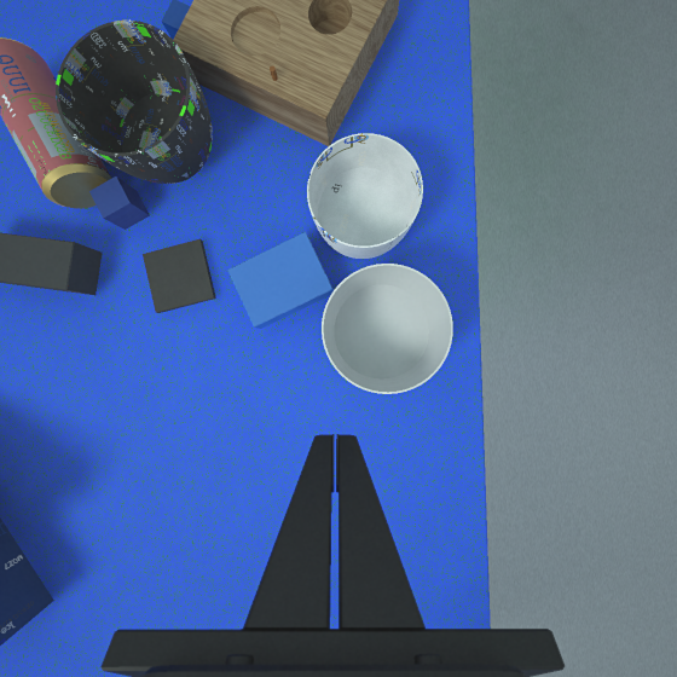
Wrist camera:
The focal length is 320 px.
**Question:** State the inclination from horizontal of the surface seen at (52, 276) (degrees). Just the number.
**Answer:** 0

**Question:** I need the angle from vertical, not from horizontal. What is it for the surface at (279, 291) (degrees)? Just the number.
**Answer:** 90

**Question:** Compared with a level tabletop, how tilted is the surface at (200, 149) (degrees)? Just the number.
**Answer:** 78

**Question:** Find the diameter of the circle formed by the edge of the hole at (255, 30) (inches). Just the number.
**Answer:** 1.7

